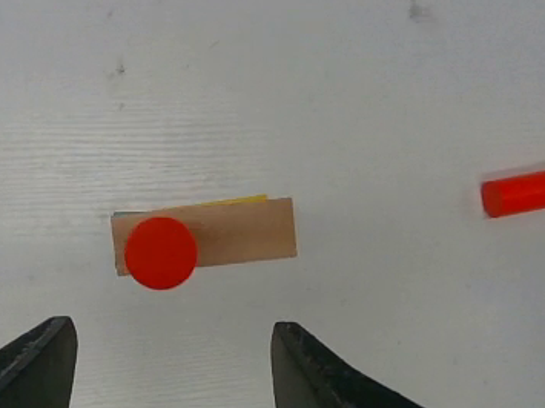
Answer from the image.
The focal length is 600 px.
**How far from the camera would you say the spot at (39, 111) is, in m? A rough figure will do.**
About 0.36m.

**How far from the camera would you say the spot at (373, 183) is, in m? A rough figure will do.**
About 0.40m.

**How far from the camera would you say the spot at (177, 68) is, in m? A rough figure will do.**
About 0.38m.

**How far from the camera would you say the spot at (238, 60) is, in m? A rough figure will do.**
About 0.38m.

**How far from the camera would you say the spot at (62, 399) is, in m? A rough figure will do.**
About 0.13m.

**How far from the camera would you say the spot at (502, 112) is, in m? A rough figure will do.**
About 0.42m.

